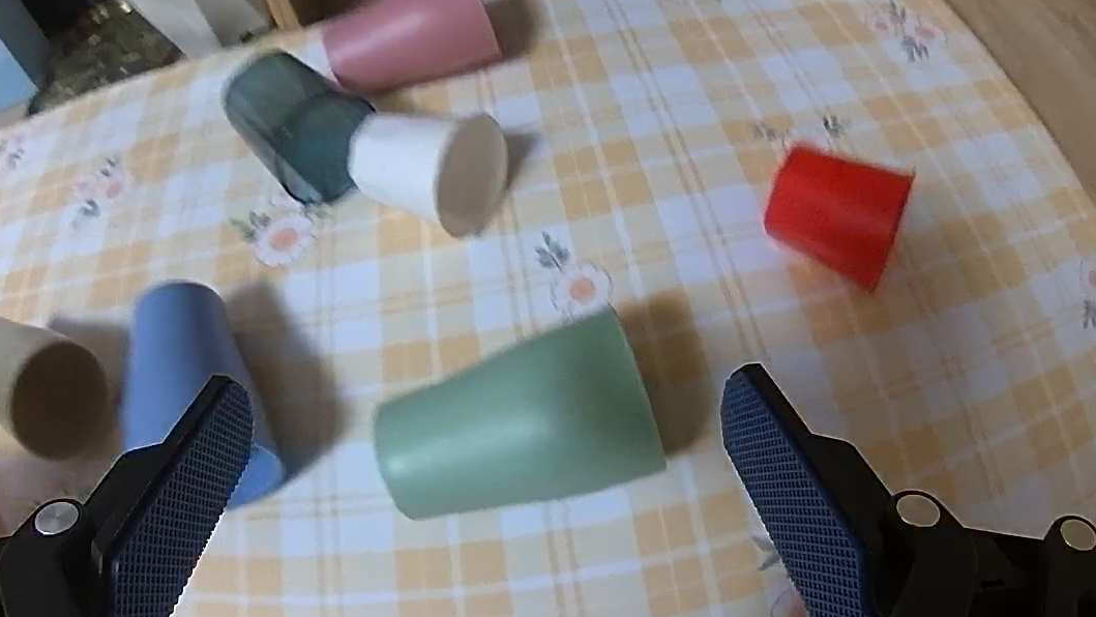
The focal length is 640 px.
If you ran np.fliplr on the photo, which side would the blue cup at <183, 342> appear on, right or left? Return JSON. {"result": "right"}
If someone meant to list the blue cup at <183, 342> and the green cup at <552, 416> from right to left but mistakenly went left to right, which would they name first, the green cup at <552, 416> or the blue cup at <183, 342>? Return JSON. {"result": "the blue cup"}
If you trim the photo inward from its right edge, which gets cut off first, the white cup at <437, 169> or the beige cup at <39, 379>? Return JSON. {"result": "the white cup"}
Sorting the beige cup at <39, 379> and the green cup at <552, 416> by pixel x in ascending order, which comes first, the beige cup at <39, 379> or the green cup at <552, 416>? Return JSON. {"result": "the beige cup"}
